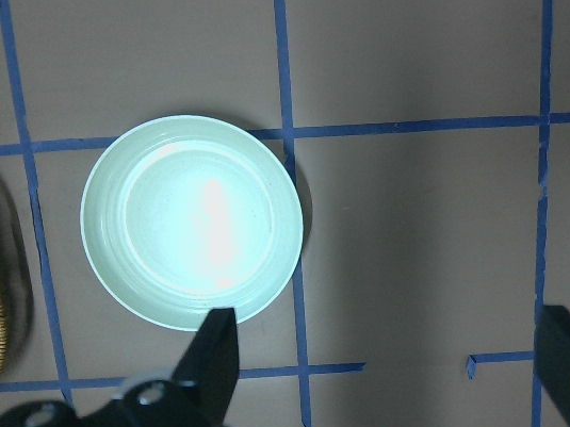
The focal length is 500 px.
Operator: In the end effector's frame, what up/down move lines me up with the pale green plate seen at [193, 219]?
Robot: down 4.2 cm
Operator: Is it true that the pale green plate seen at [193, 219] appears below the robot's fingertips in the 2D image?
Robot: no
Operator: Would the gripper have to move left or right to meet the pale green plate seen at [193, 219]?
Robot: left
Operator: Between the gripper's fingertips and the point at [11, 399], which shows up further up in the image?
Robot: the gripper's fingertips
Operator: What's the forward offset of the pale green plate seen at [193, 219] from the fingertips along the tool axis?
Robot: 29.8 cm
